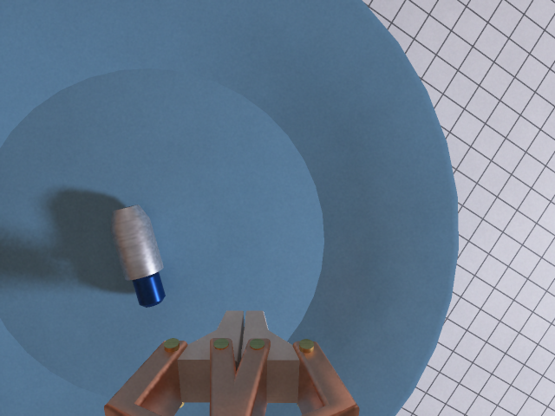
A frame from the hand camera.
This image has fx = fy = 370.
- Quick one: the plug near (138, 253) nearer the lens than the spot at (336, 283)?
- yes
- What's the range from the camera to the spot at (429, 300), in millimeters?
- 162 millimeters
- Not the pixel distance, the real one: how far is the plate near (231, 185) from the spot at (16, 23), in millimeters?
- 104 millimeters
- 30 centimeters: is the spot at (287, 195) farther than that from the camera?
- no
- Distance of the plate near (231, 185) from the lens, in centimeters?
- 16.3 centimeters
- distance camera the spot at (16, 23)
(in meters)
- 0.142 meters
